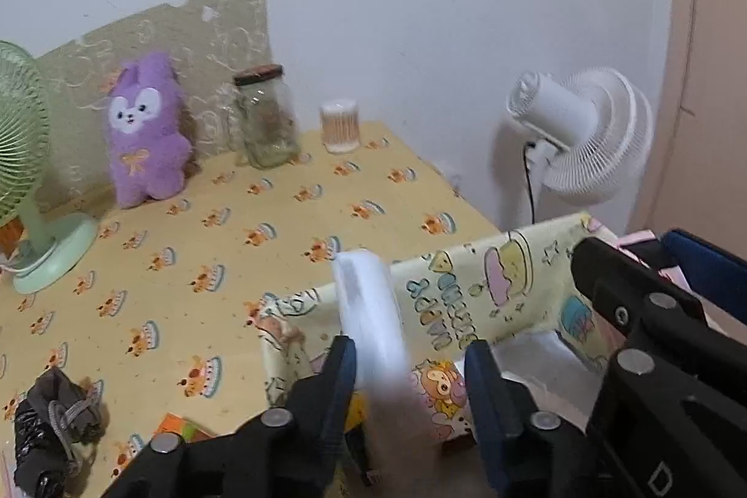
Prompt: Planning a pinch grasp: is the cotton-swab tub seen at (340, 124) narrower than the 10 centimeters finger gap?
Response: yep

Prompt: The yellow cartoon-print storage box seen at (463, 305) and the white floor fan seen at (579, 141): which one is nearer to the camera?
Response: yellow cartoon-print storage box

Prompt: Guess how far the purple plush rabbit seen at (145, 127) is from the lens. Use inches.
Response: 16.3

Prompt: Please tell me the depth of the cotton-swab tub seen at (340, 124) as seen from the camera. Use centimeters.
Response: 52.0

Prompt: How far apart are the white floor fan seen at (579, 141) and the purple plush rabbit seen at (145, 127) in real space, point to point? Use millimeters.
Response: 720

